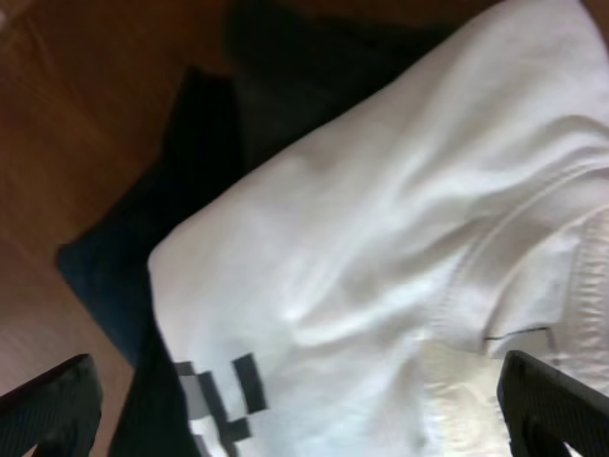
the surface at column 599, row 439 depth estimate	0.065 metres.
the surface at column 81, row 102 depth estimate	0.289 metres.
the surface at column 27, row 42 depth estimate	0.289 metres.
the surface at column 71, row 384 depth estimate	0.084 metres.
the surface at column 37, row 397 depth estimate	0.073 metres.
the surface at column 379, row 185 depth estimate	0.200 metres.
